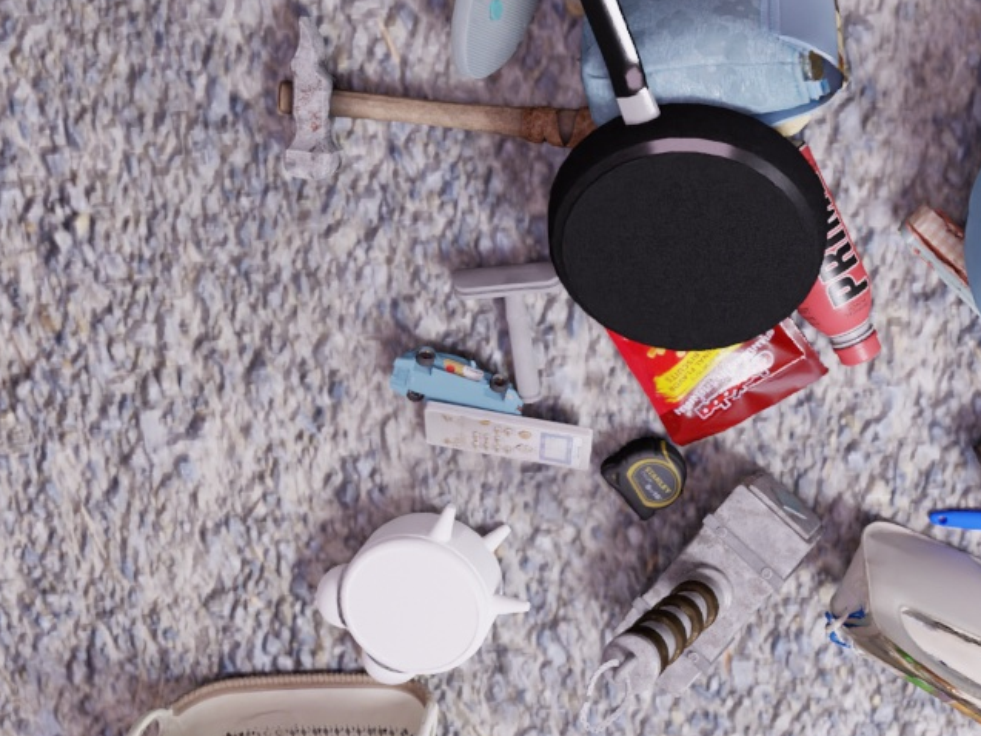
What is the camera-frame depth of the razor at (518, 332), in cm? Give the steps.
Edges: (454, 270), (539, 400)
Actual span across the line of sight ≈ 12.4 cm
Span in the image = sqrt((539 - 454)^2 + (400 - 270)^2) = 155 px
Focal length ≈ 1410 px
Distance = focal length * actual span / span in the image = 1410 * 12.4 / 155 = 112.8 cm
